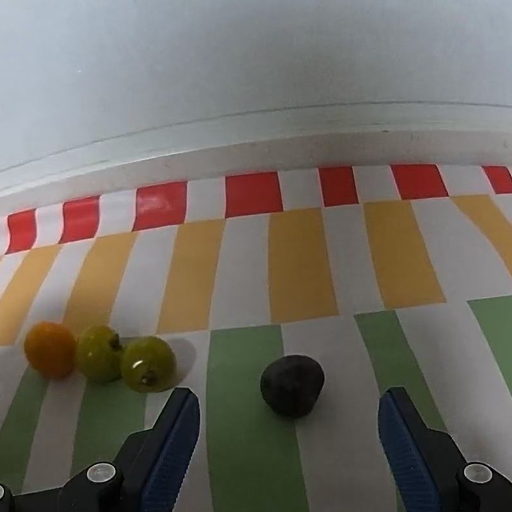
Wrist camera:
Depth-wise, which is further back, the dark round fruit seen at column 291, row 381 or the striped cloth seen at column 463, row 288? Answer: the striped cloth
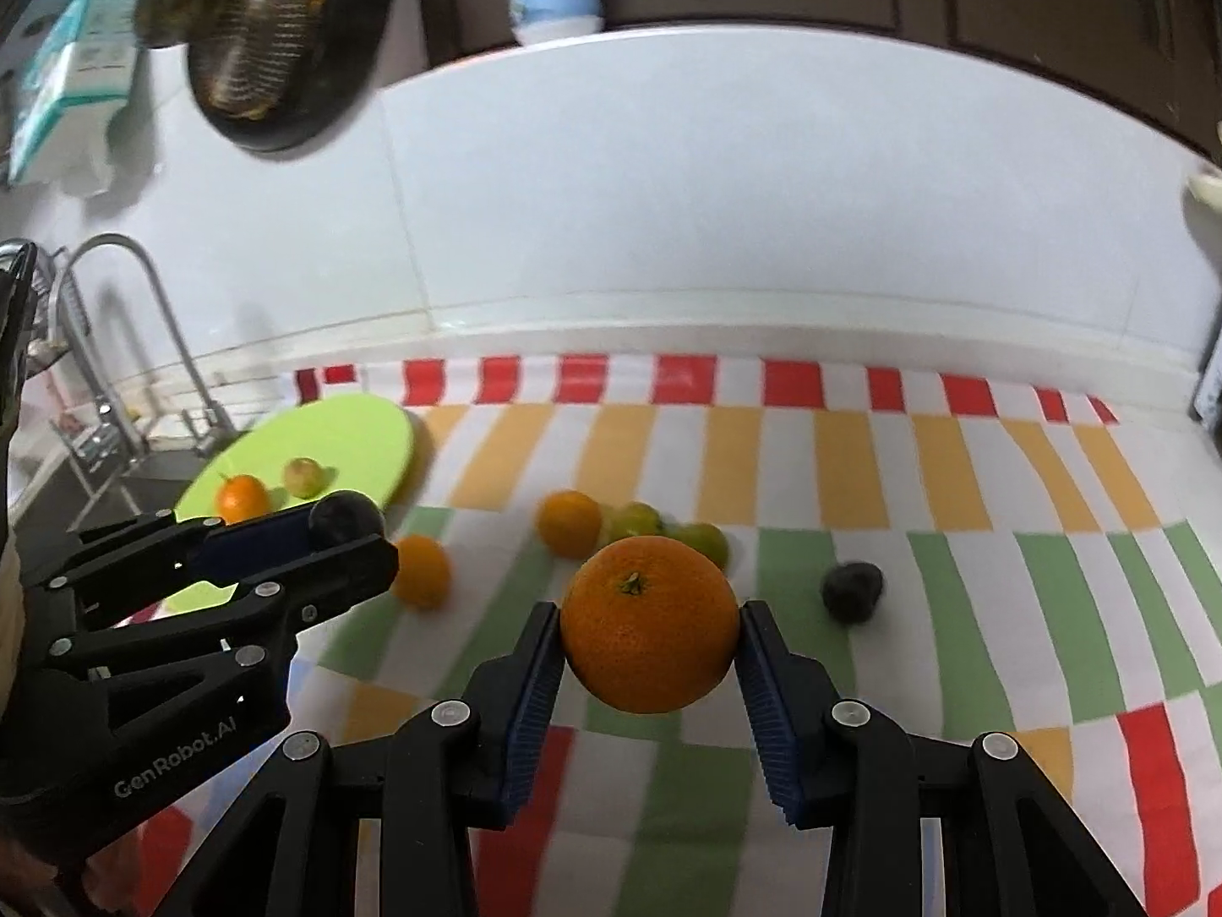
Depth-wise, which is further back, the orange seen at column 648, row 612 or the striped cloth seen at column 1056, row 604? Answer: the striped cloth
